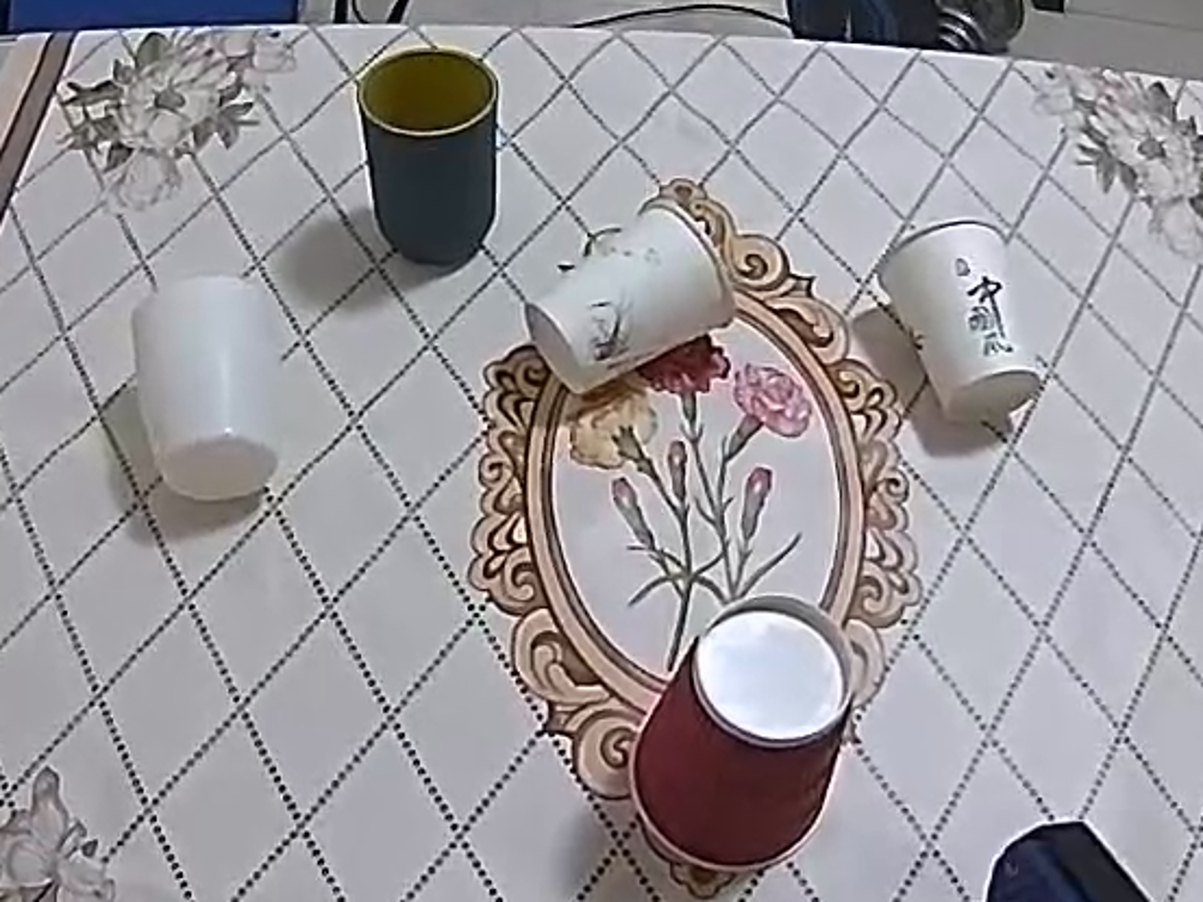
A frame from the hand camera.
Input: To bring the dark green cylindrical mug over to the plain white cup @ (x=199, y=335), does the robot need to move it down or up in the image?
Output: down
Input: Would carrying the dark green cylindrical mug to the red paper cup @ (x=732, y=768) move it farther from the camera or closer to the camera?
Output: closer
Input: Compared with the dark green cylindrical mug, which side is the plain white cup @ (x=199, y=335) on in the image, left or right?
Output: left
Input: Is the red paper cup @ (x=732, y=768) less than 60 mm in width? (Y/N)
Output: N.
Input: What horizontal direction, left or right, takes the red paper cup @ (x=732, y=768) to the dark green cylindrical mug in this picture?
Output: left
Input: Would a finger opening of 100 mm be too small for the plain white cup @ (x=199, y=335)? (Y/N)
Output: N.
